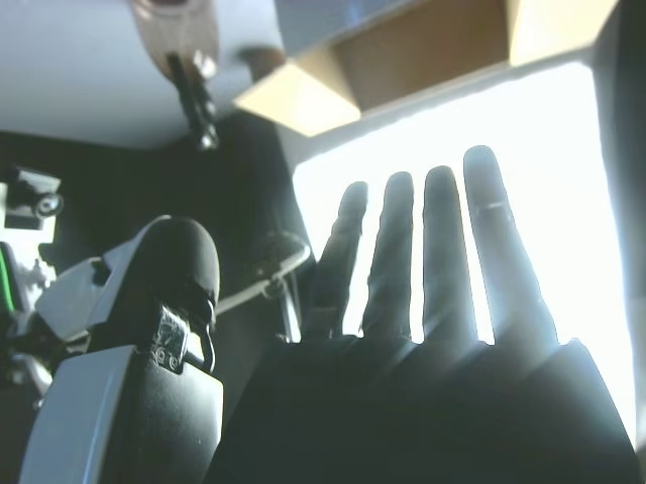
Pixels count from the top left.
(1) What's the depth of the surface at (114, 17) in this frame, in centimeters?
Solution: 32.0 cm.
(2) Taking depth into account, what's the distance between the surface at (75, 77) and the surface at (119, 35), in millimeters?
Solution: 105 mm.
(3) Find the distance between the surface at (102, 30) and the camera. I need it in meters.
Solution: 0.333 m.
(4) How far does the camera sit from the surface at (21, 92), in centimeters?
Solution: 40.0 cm.
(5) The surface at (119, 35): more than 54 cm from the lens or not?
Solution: No.
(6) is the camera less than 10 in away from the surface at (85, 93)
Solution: No.
